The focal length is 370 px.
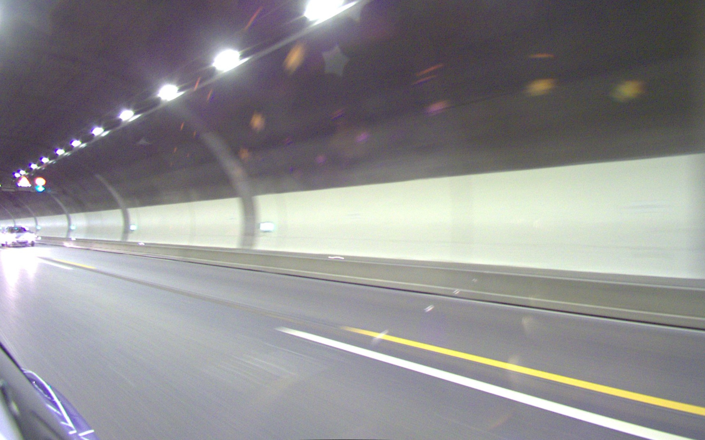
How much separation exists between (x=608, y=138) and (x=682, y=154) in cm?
155

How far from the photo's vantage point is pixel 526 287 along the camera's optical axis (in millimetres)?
6277

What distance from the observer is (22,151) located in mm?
31716

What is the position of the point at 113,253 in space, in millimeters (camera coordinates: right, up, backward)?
(-12857, -1835, -20145)

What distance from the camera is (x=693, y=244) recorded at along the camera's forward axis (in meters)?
8.90

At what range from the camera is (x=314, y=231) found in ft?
58.0

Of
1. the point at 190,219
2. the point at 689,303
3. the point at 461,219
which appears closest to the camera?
the point at 689,303

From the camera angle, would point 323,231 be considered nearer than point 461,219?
No

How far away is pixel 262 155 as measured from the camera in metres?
18.1

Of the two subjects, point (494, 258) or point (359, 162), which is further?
point (359, 162)

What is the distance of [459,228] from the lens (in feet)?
42.3

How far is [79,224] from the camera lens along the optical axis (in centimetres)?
4395

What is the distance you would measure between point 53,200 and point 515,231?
54.9 metres

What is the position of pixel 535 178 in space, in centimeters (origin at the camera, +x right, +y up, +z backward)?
(573, 120, -1111)

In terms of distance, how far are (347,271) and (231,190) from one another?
14.7 metres

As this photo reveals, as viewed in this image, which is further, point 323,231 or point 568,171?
point 323,231

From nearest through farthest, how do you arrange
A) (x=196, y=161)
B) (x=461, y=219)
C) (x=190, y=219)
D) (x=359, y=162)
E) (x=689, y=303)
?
(x=689, y=303) < (x=461, y=219) < (x=359, y=162) < (x=196, y=161) < (x=190, y=219)

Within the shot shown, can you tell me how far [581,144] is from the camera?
10047 mm

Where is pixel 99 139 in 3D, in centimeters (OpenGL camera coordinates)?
(-1633, 507, -2413)

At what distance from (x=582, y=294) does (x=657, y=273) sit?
211 inches

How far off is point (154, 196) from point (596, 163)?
28598mm

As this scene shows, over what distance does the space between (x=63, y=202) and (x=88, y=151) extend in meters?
22.9

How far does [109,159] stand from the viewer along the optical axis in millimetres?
27623
